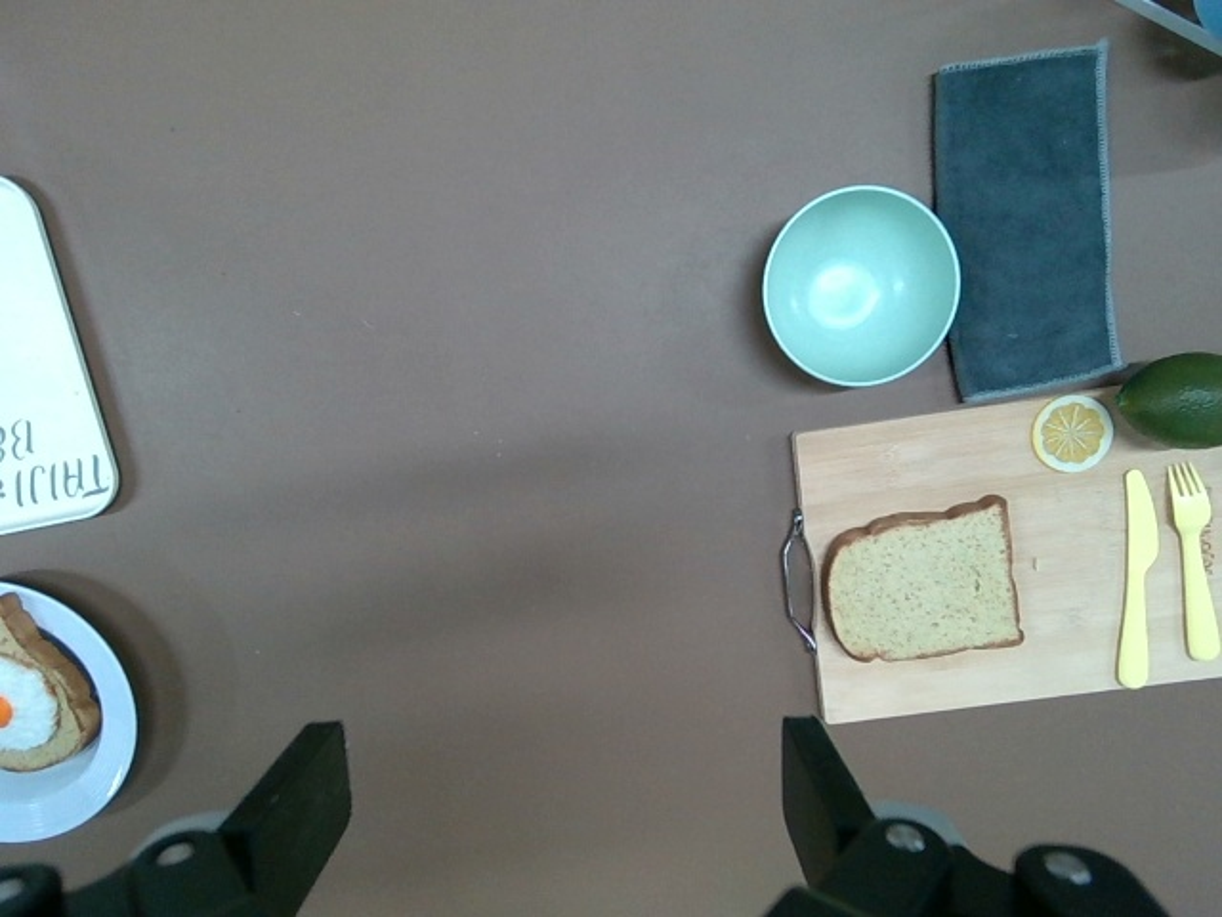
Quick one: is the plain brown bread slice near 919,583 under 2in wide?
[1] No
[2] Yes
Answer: 1
